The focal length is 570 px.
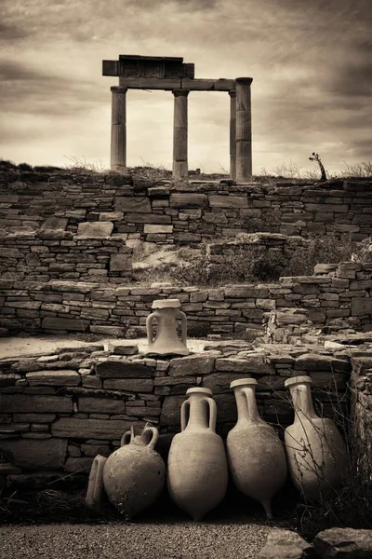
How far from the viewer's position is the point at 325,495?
404cm

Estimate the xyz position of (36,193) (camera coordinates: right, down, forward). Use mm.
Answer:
(-3681, -2122, 14047)

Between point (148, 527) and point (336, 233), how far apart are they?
11200mm

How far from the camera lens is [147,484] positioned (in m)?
4.04

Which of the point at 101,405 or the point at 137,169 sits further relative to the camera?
the point at 137,169

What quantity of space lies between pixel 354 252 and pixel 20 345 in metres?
7.05

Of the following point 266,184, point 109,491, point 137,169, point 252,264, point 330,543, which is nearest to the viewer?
point 330,543

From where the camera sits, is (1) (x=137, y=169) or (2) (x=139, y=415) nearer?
(2) (x=139, y=415)

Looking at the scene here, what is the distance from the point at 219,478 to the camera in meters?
4.05

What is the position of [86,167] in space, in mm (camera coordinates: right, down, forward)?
(-2644, -2964, 15062)

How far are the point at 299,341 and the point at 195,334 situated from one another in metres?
2.71

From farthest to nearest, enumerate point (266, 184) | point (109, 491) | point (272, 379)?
point (266, 184) > point (272, 379) > point (109, 491)

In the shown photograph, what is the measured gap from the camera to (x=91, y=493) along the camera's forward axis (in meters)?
4.20

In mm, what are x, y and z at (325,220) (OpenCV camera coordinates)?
(3464, -1461, 14094)

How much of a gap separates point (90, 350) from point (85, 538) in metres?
1.98

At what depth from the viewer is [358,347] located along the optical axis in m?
5.24

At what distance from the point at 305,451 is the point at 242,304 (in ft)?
17.5

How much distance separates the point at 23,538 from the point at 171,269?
7.81 m

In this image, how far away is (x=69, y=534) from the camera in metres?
3.70

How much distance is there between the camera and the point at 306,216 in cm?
1412

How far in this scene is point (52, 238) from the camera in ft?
36.1

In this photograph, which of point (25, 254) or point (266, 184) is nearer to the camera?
point (25, 254)

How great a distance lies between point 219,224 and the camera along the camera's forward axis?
44.8 feet
